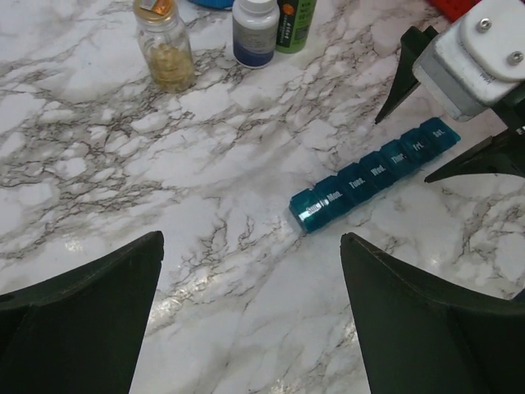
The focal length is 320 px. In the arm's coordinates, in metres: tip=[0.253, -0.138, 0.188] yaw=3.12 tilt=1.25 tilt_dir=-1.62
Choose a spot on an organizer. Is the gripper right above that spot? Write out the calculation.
Organizer: pixel (341, 192)
Going straight down, the gripper lands at: (246, 284)
Gap right in the image ~ 0.093 m
Gap up in the image ~ 0.088 m
Image right, in the arm's axes = (cos(yaw), sin(yaw)) = (cos(3.12), sin(3.12)) = (-1.000, 0.022)
Image up, in the arm's axes = (-sin(yaw), cos(yaw)) = (-0.022, -1.000)
Move = gap right * image right + gap up * image up = 0.093 * (-1.000, 0.022) + 0.088 * (-0.022, -1.000) = (-0.095, -0.086) m
Goal = tip + move = (0.253, -0.138) + (-0.095, -0.086) = (0.158, -0.224) m
Distance to move = sqrt((-0.095)**2 + (-0.086)**2) = 0.128 m
Lined up (within 0.02 m)? 0.128 >= 0.02, so no
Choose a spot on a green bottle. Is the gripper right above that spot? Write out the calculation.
Green bottle: pixel (292, 33)
Going straight down, the gripper lands at: (246, 284)
Gap right in the image ~ 0.048 m
Gap up in the image ~ 0.277 m
Image right, in the arm's axes = (cos(yaw), sin(yaw)) = (cos(3.12), sin(3.12)) = (-1.000, 0.022)
Image up, in the arm's axes = (-sin(yaw), cos(yaw)) = (-0.022, -1.000)
Move = gap right * image right + gap up * image up = 0.048 * (-1.000, 0.022) + 0.277 * (-0.022, -1.000) = (-0.054, -0.276) m
Goal = tip + move = (0.253, -0.138) + (-0.054, -0.276) = (0.199, -0.414) m
Distance to move = sqrt((-0.054)**2 + (-0.276)**2) = 0.281 m
Lined up (within 0.02 m)? 0.281 >= 0.02, so no
